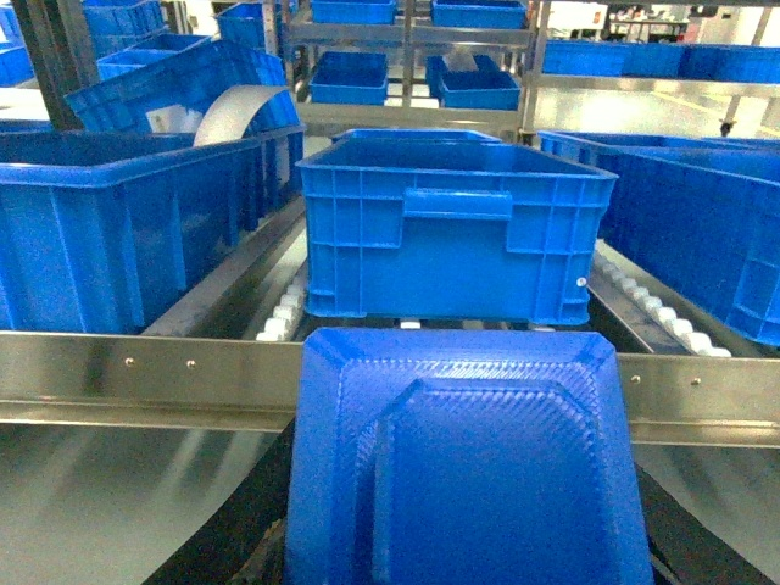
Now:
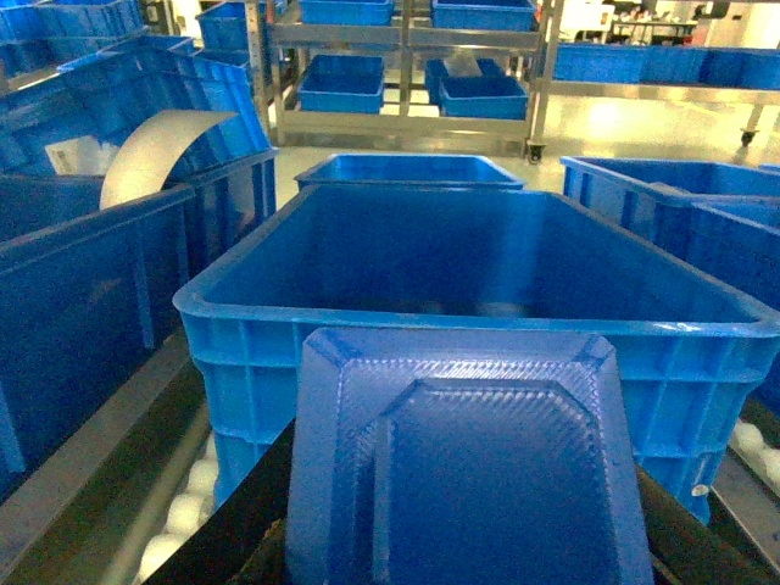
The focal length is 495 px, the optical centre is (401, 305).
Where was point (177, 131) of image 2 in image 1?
[250, 97]
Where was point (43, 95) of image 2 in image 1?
[151, 73]
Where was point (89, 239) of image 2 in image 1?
[211, 159]
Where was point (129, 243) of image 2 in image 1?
[227, 169]
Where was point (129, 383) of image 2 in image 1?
[231, 257]
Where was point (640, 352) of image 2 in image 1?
[539, 189]
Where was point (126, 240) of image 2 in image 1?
[225, 166]
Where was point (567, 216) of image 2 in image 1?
[527, 157]
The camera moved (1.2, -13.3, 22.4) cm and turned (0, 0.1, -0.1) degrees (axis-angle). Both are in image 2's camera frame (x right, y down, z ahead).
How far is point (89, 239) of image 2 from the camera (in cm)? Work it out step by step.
In image 1: (211, 159)
Lens distortion: small
With the camera's turn undone = (211, 159) rotated by (0, -0.1, 0.1) degrees = (210, 159)
Disparity in x = 210 − 89 = 121 px
Pixels from centre = 210 − 401 = -191 px
Depth = (focal length × move right − pixels from centre × move ahead) / disparity = (495 × 1.2 − (-191) × 22.4) / 121 = (594 − (-4278.4)) / 121 = 4872.4 / 121 = 40.3 cm
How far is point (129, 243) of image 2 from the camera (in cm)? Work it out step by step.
In image 1: (227, 169)
Lens distortion: small
With the camera's turn undone = (227, 169) rotated by (0, -0.1, 0.1) degrees = (226, 169)
Disparity in x = 226 − 129 = 97 px
Pixels from centre = 226 − 401 = -175 px
Depth = (focal length × move right − pixels from centre × move ahead) / disparity = (495 × 1.2 − (-175) × 22.4) / 97 = (594 − (-3920)) / 97 = 4514 / 97 = 46.5 cm
